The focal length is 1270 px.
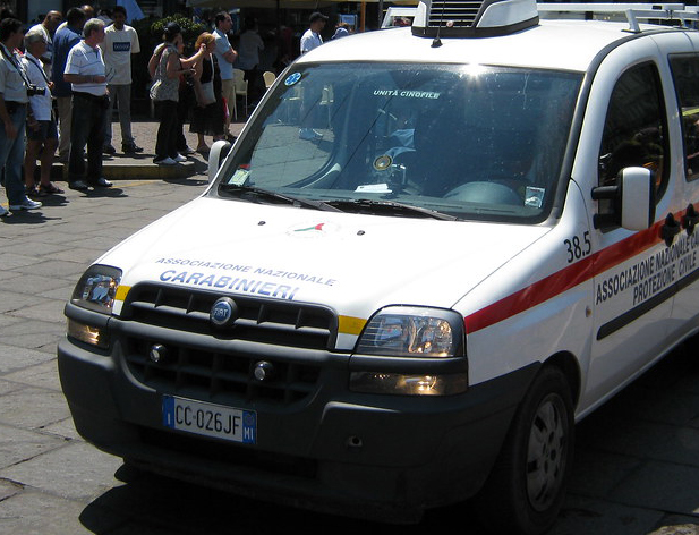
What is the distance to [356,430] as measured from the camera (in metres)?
4.25

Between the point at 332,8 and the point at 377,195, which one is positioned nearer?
the point at 377,195

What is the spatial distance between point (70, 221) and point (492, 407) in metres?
8.09

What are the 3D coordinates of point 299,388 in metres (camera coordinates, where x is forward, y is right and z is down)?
(4.36, -0.17, 0.41)

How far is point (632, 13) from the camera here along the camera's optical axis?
21.6 ft

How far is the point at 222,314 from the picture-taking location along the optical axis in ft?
14.6

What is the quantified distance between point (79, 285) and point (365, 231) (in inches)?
45.2

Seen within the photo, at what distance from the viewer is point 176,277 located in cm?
465

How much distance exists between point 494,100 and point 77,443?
7.89ft

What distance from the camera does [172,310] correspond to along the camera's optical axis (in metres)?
4.58

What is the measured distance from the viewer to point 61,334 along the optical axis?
25.3 ft

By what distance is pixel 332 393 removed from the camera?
14.1ft

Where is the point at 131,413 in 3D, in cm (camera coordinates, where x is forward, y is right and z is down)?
(465, -79, 52)

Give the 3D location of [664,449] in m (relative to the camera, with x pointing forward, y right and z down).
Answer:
(5.84, 1.44, 0.83)

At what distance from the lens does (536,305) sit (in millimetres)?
4660

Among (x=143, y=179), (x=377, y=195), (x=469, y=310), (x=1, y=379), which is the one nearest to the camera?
(x=469, y=310)

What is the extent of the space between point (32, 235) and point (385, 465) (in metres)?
7.41

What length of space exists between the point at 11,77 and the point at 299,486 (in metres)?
8.20

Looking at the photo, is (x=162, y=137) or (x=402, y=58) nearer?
(x=402, y=58)

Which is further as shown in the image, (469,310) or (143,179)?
(143,179)

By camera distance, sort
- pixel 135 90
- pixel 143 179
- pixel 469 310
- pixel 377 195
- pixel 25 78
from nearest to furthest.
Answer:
pixel 469 310, pixel 377 195, pixel 25 78, pixel 143 179, pixel 135 90

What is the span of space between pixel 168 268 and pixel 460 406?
48.1 inches

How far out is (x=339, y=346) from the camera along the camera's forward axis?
4.31 metres
